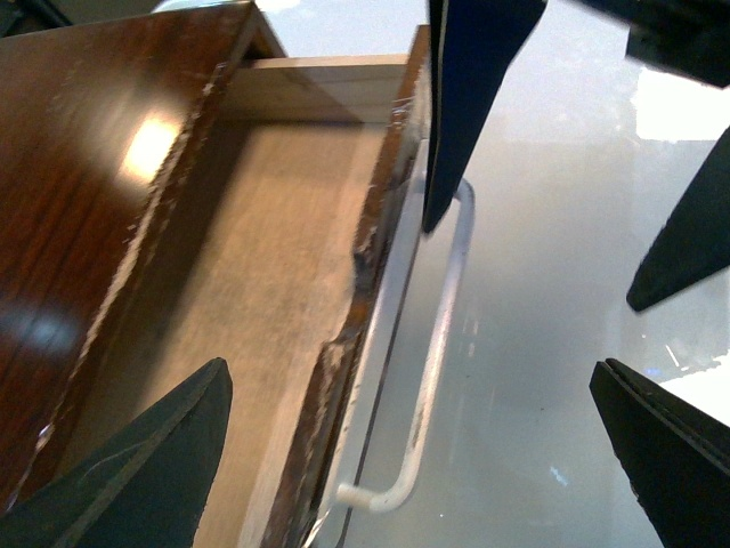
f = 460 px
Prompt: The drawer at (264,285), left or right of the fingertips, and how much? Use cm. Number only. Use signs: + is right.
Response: -6.8

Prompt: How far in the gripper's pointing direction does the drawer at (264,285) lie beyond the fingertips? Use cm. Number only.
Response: 14.7

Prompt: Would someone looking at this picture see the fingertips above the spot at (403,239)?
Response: no

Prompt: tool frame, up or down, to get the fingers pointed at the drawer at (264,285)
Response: down

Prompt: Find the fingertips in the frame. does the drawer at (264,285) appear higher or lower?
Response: higher

